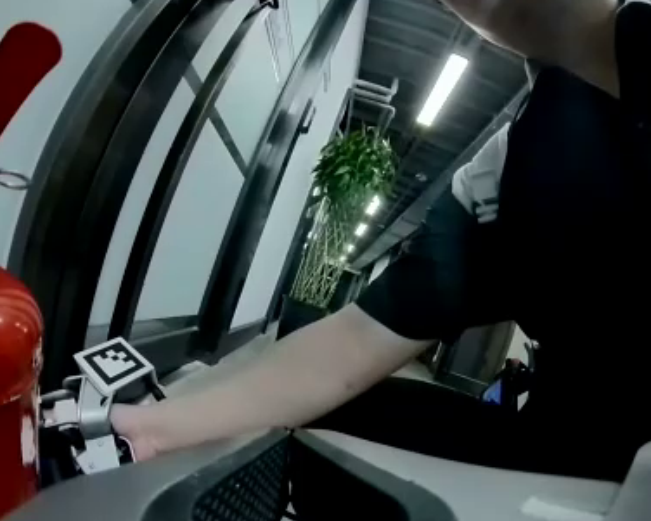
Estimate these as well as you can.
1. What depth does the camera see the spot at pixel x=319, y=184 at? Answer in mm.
1972
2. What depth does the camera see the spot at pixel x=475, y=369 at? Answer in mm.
3107
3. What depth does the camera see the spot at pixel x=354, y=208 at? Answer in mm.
1944
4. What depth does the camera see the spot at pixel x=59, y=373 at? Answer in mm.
320
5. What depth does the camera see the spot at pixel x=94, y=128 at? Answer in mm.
320
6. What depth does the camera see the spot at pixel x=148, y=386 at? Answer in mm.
232
